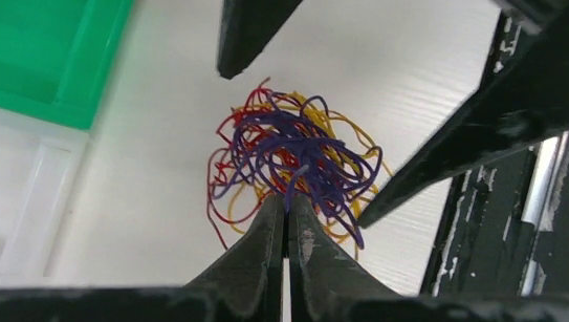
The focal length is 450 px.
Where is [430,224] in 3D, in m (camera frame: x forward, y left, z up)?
(0.336, -0.108, -0.047)

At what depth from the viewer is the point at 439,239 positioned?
0.335 meters

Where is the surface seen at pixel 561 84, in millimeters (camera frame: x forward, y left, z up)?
(85, -53, 15)

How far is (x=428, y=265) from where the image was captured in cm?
33.5

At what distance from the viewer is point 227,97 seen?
1.133 ft

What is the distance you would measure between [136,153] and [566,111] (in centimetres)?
30.9

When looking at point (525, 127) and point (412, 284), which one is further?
point (412, 284)

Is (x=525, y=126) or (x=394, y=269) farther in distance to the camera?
(x=394, y=269)

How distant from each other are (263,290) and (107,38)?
0.292 m

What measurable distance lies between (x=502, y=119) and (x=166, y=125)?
28.3cm

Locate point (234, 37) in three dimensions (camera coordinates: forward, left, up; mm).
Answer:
(164, 18, 45)

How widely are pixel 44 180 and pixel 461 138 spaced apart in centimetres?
28.7

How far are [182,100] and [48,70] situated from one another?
0.352ft

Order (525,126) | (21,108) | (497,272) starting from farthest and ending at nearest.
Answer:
(497,272) → (21,108) → (525,126)

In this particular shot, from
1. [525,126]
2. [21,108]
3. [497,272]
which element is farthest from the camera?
[497,272]

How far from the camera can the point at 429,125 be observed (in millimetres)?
338

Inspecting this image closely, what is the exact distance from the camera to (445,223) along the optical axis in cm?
33.5

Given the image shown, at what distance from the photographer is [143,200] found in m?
0.345

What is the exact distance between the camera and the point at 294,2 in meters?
0.175

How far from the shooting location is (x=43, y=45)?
35.1cm

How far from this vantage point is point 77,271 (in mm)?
346

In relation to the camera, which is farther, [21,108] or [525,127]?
[21,108]

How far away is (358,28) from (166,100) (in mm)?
158
